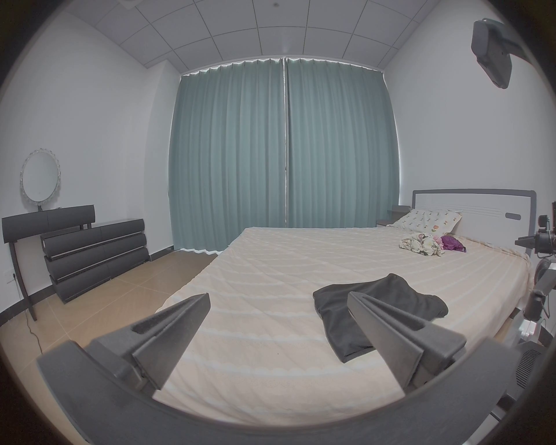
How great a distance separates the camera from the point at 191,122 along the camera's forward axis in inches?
68.03

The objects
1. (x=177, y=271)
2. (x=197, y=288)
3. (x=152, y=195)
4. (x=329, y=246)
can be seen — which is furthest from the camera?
(x=152, y=195)

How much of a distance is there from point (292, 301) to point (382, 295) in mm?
257

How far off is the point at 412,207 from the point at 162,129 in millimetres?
3470

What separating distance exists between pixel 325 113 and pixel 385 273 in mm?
2030

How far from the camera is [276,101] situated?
1.659 meters

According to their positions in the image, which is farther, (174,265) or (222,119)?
(222,119)

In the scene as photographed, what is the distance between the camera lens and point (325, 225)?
6.191 ft

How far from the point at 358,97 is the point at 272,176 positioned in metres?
1.729

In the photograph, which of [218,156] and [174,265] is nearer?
[174,265]

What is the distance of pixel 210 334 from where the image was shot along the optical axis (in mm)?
253

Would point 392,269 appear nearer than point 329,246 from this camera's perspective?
Yes

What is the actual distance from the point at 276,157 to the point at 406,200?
1.835 m

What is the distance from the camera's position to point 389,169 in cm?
175.0

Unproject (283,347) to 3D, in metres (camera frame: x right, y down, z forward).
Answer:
(0.012, 0.239, 0.238)

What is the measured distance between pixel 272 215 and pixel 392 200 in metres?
1.719

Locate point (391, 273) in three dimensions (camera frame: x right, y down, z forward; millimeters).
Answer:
(433, 192, 471)

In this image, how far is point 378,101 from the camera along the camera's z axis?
157.9 cm

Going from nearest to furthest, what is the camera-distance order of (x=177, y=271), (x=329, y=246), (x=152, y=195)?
(x=329, y=246)
(x=177, y=271)
(x=152, y=195)

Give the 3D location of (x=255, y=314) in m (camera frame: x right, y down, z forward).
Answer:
(-0.053, 0.224, 0.330)

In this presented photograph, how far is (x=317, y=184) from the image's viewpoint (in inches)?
71.44

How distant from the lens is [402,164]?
162.3 centimetres

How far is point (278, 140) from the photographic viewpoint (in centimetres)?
174.9
